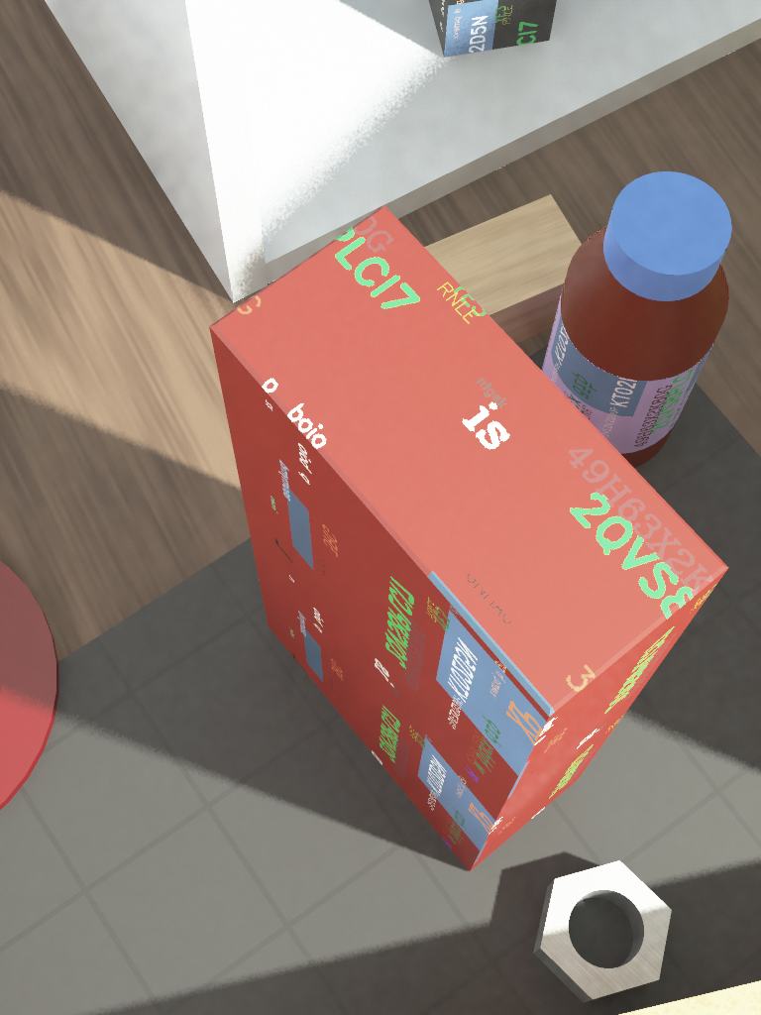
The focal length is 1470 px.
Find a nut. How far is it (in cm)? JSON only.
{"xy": [640, 917], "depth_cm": 39.6}
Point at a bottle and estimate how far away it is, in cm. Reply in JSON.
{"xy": [642, 310], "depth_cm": 37.8}
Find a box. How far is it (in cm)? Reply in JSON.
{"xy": [445, 532], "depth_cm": 25.1}
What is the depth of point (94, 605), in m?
0.442
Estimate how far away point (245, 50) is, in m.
0.502
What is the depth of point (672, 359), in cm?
39.0
